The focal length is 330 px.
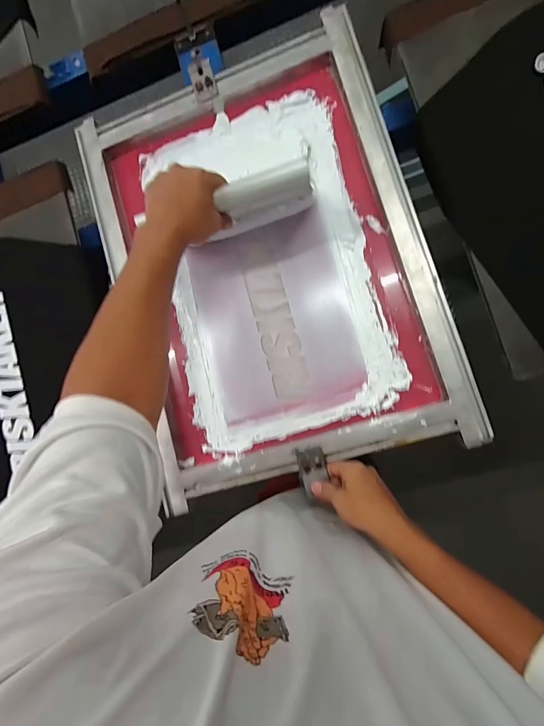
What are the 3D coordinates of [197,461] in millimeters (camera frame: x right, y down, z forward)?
(-119, 160, 528)

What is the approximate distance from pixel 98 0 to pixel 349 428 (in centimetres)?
87.4

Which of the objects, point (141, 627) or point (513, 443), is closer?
point (141, 627)

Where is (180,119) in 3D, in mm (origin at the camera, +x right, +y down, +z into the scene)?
(-152, -403, 584)

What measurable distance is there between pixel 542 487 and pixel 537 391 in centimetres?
39.8

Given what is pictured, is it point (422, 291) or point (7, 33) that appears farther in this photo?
point (7, 33)

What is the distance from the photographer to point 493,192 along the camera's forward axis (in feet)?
1.625

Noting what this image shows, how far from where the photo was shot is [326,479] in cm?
45.9

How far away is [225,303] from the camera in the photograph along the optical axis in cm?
55.0

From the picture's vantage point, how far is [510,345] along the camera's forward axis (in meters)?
0.475

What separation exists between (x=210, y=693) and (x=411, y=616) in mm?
212

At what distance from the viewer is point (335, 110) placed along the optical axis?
53.6 centimetres

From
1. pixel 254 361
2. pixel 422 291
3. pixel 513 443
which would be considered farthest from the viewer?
pixel 513 443

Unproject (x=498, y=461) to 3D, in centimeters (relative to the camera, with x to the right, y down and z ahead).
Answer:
(105.6, 46.3, 148.2)

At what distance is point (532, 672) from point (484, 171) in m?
0.599

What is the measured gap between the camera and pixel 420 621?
0.900ft

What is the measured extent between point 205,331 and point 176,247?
186 mm

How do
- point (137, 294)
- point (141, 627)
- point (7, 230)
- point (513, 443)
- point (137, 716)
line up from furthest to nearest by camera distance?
1. point (513, 443)
2. point (7, 230)
3. point (137, 294)
4. point (141, 627)
5. point (137, 716)

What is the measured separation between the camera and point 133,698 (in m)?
0.143

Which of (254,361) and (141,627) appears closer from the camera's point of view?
(141,627)

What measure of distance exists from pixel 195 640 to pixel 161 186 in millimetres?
423

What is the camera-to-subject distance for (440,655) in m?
0.233

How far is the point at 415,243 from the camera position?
0.469 m
